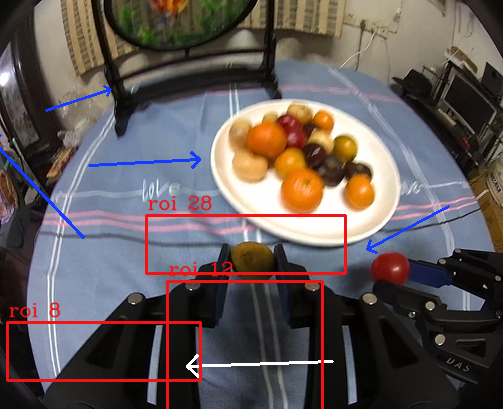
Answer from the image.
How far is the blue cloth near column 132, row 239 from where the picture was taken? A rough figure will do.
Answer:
~0.19 m
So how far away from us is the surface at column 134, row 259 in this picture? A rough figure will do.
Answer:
~0.18 m
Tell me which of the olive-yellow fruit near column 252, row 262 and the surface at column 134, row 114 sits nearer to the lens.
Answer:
The olive-yellow fruit near column 252, row 262
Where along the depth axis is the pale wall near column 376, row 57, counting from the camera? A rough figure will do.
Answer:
~0.76 m
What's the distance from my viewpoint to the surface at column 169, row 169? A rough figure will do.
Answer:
~0.25 m
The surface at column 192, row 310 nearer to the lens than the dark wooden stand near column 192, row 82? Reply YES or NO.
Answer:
YES
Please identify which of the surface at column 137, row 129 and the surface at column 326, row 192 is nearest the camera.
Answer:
The surface at column 326, row 192
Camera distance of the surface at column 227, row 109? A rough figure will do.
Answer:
~0.35 m
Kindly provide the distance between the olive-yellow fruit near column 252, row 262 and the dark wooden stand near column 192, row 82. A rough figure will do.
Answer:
~0.40 m
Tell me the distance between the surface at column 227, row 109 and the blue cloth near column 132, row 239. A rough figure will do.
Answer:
~0.28 m
